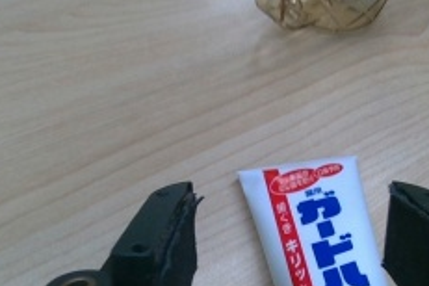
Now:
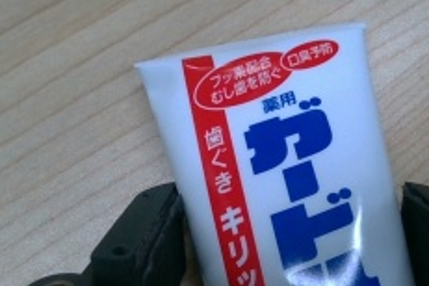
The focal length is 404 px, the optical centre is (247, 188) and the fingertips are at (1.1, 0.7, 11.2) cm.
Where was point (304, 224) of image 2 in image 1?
[328, 248]
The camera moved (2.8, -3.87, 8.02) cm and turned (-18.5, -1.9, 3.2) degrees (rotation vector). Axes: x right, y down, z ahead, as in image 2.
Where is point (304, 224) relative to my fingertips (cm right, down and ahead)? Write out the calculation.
In image 1: (328, 248)
Lens distortion: small
Without the rotation = (328, 248) rotated by (18.5, 1.9, -3.2) degrees = (342, 111)
Shift in y = 111 - 224 = -113 px
Pixels from centre = 111 - 188 = -77 px
Depth = (focal length * move down - pixels from centre * move ahead) / shift = (404 * (-3.87) - (-77) * 8.02) / (-113) = (-1563.48 - (-617.54)) / (-113) = -945.94 / (-113) = 8.4 cm
Right of the camera = (x - centre x) * depth / focal length = (304 - 247) * 8.4 / 404 = 1.2 cm
Down from the camera = (y - centre y) * depth / focal length = (224 - 188) * 8.4 / 404 = 0.7 cm
From the fingertips = (right, down, depth) - fingertips = (1.2, 0.7, 8.4) - (1.1, 0.7, 11.2) = (0.1, 0.0, -2.8) cm
Would the fingertips close on that exact spot? maybe
